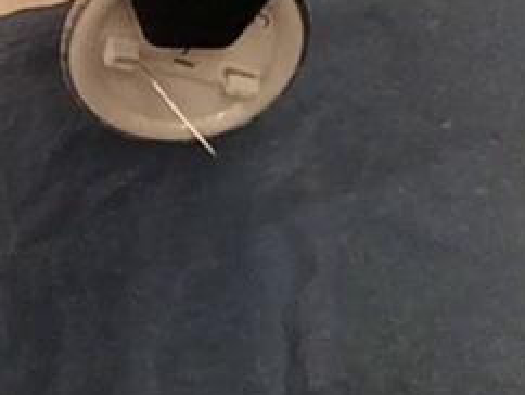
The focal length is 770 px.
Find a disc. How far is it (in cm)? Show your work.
Position in the image: (131, 81)
Opposite edges: (64, 48), (295, 68)
Span in pixels = sqrt((295 - 64)^2 + (68 - 48)^2) = 232 px
Real span ≈ 4.0 cm
Distance = focal length * real span / span in pixels = 770 * 4.0 / 232 = 13.3 cm
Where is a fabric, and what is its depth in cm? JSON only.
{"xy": [5, 352], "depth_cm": 18.6}
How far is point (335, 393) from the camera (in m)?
0.174
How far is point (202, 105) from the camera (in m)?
0.133
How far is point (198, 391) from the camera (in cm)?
17.7
